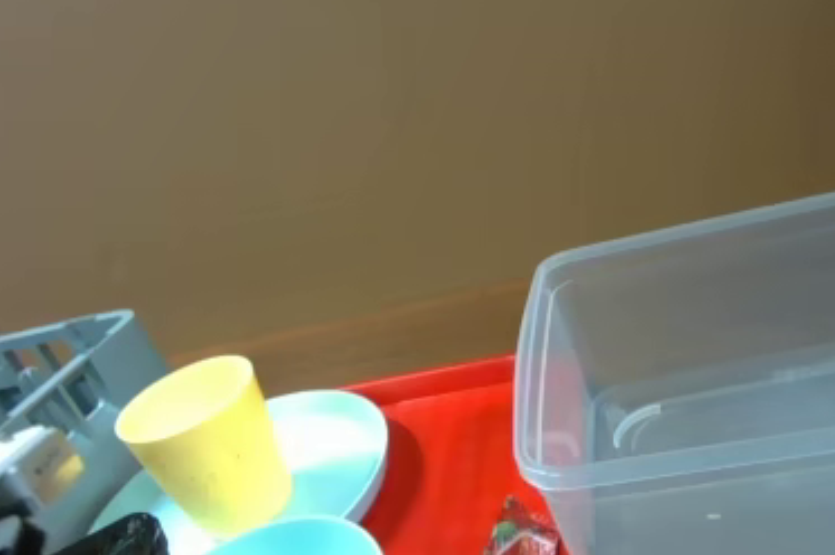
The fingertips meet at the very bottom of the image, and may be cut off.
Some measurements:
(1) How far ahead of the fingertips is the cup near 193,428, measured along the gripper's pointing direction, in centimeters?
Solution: About 22.5 cm
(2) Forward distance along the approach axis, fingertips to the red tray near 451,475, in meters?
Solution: About 0.260 m
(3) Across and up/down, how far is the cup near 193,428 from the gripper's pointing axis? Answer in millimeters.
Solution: 163 mm left and 144 mm down
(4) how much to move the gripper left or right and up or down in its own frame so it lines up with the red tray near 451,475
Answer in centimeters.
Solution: 3.9 cm left and 20.0 cm down
